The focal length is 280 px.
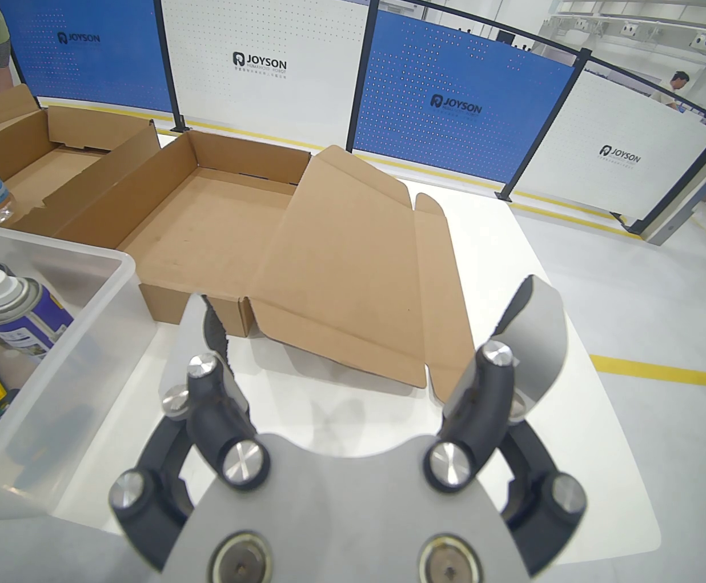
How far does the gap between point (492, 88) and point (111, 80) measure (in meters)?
3.09

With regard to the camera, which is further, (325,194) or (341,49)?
(341,49)

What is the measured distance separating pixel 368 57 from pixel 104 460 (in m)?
2.42

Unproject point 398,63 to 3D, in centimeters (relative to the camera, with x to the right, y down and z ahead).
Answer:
(32.7, -161.8, 181.9)

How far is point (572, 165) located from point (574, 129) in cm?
32.0

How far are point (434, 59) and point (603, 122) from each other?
1404mm

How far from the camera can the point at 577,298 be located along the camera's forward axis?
5.610 ft

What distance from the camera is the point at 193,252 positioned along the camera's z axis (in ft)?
1.16

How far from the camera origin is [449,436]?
62mm

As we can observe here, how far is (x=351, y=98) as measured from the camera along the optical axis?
2014 millimetres

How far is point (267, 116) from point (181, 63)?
0.74m

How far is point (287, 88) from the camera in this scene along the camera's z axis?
2000 millimetres

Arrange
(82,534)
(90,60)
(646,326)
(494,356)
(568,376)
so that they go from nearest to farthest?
(494,356), (82,534), (568,376), (646,326), (90,60)

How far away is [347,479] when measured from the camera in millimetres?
56

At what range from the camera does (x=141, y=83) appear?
203.3 cm

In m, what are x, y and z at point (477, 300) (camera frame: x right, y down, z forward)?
(0.180, 0.012, 0.392)

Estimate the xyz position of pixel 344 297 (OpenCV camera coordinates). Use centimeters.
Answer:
(-0.8, 0.6, 30.4)

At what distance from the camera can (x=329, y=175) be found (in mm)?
427

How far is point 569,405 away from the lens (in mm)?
311

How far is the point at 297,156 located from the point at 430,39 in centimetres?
202.9

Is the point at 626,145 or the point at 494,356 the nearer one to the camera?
the point at 494,356

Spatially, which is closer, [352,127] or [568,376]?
[568,376]

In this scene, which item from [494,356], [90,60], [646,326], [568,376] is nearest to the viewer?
[494,356]
